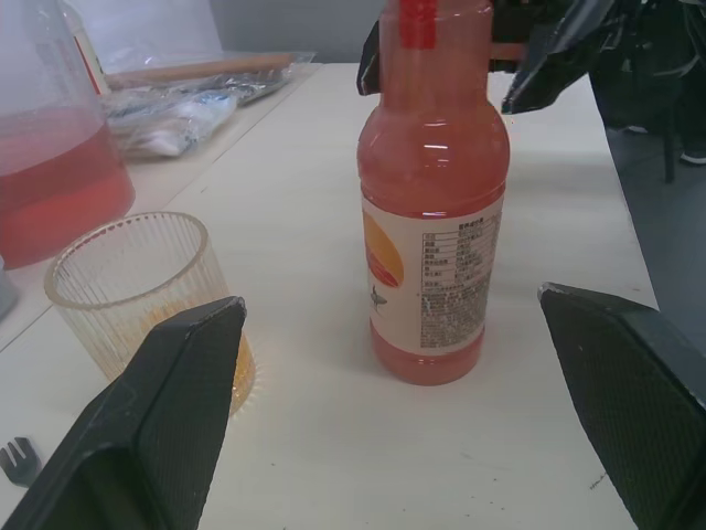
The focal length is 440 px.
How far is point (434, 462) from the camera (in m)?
0.191
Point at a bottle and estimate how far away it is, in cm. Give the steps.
Location: (435, 146)
Opposite edges: (363, 192), (503, 192)
Span in pixels = 503 - 363 = 140 px
Real span ~ 5.7 cm
Distance from the camera = focal length * real span / span in pixels = 440 * 5.7 / 140 = 17.9 cm
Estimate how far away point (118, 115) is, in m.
0.485
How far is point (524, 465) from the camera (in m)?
0.185
